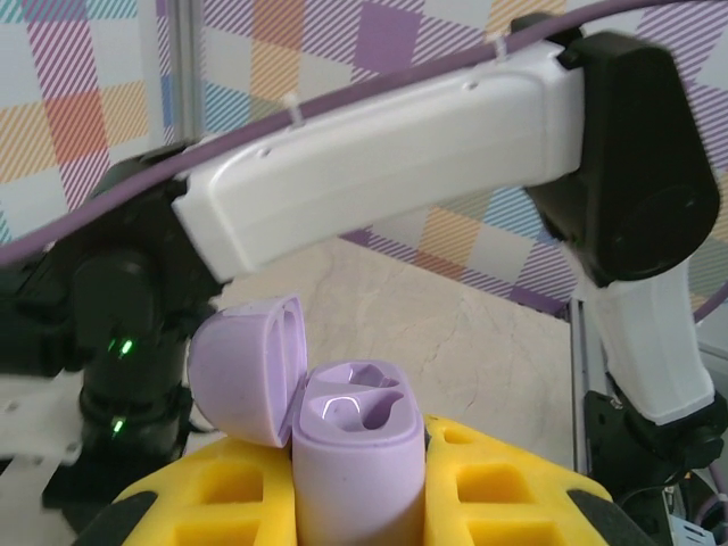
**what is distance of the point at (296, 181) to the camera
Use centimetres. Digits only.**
19.6

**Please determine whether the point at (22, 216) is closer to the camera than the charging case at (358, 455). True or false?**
false

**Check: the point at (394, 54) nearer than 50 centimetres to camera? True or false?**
false

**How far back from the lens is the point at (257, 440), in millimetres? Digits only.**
66

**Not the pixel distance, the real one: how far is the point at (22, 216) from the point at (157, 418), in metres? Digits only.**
0.489

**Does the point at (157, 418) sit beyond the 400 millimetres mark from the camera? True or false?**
false

